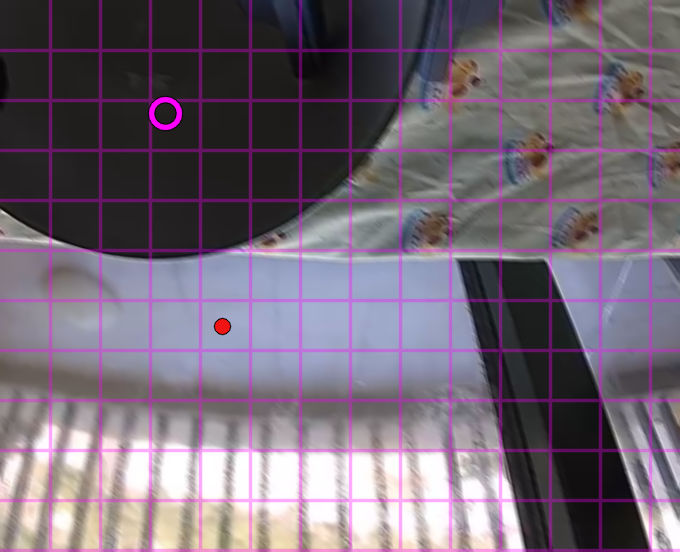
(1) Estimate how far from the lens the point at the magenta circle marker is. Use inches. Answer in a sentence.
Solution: The range from the camera to the point at the magenta circle marker is 4.5 inches.
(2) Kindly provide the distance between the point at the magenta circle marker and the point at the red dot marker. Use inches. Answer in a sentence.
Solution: The actual distance between the point at the magenta circle marker and the point at the red dot marker is close to 18.6 inches.
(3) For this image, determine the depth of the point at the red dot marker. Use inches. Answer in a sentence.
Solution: The distance from the camera to the point at the red dot marker is 22.4 inches.
